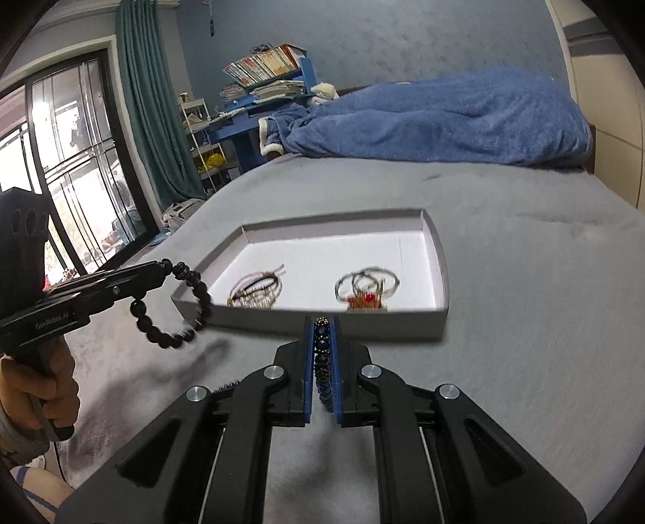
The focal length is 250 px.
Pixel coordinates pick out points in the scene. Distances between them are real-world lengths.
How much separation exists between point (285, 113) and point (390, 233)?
3.352ft

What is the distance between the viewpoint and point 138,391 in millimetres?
185

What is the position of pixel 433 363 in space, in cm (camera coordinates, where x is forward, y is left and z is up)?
(16.9, -8.9, -7.7)

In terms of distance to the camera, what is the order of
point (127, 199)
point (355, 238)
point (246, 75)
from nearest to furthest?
point (355, 238) < point (246, 75) < point (127, 199)

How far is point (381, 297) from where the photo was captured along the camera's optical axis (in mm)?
240

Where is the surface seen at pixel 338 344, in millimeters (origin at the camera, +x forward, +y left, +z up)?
(95, -7, -32)

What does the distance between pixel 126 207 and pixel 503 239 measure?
2456 millimetres

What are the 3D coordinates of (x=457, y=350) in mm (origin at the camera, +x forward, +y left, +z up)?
(171, -113, -70)

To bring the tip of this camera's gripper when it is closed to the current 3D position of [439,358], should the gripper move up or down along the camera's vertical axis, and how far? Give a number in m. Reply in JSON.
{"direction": "down", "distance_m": 0.038}

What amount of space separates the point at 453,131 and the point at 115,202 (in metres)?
2.427

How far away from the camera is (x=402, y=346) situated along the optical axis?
19.1cm

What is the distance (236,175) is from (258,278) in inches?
73.68

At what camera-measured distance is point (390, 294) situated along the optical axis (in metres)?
0.241

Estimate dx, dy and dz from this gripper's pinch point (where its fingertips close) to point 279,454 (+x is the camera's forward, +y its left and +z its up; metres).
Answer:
(0.003, 0.029, -0.094)

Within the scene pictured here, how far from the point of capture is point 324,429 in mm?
145

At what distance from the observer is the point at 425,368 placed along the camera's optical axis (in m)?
0.167

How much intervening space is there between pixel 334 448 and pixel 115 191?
2406 millimetres

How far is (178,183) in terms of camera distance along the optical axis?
1.762 metres

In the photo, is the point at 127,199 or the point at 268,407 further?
the point at 127,199

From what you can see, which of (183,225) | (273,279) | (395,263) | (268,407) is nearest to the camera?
(268,407)

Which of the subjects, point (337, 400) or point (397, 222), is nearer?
point (337, 400)

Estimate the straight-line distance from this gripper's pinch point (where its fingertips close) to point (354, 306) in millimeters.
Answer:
102

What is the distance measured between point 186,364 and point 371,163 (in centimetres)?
77.8

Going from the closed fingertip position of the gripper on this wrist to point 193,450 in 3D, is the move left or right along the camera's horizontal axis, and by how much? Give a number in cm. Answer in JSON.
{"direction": "left", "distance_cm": 3.4}

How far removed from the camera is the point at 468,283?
0.229 metres

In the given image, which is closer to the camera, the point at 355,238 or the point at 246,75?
the point at 355,238

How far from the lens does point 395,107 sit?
0.884m
